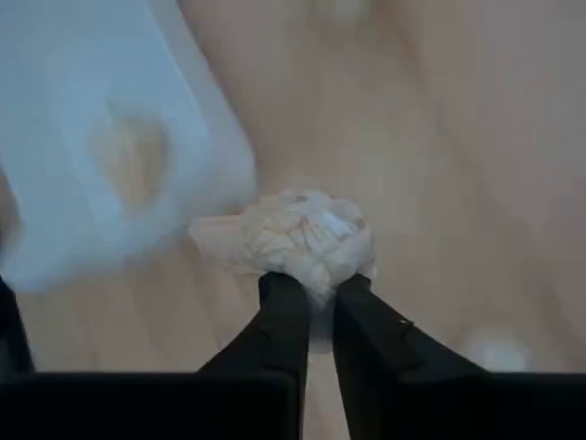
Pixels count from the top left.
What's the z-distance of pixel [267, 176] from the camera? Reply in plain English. Relative to the camera, pixel [267, 176] sits at a depth of 9.3 inches.
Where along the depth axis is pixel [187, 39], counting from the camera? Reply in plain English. Pixel [187, 39] lies at roughly 10.0 inches from the camera.
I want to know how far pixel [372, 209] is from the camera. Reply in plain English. From where the picture was taken, pixel [372, 209] is about 8.6 inches away.
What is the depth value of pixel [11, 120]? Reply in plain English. From where the picture was taken, pixel [11, 120] is about 9.8 inches away.
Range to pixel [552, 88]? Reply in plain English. Measured from the camera, pixel [552, 88] is 7.7 inches away.
